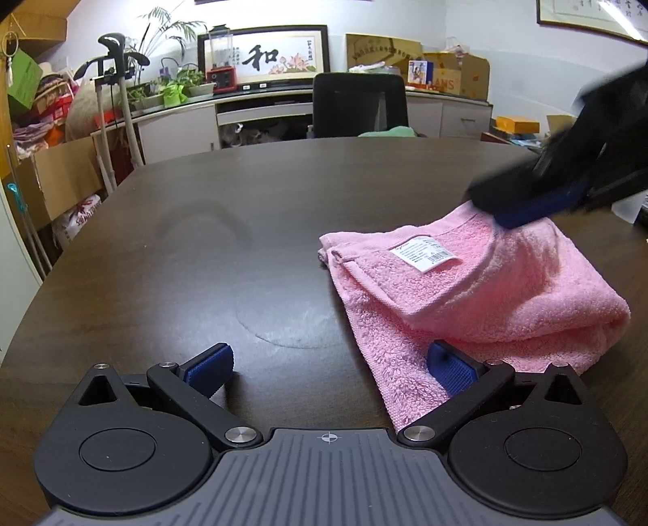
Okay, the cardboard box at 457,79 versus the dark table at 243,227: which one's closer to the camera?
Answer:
dark table
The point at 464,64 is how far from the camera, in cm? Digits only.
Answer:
138.7
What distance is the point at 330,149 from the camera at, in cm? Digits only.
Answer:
48.7
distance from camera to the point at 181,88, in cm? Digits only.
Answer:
114.7
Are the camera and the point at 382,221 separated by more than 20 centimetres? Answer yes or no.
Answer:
Yes.
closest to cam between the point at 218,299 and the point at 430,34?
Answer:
point at 218,299
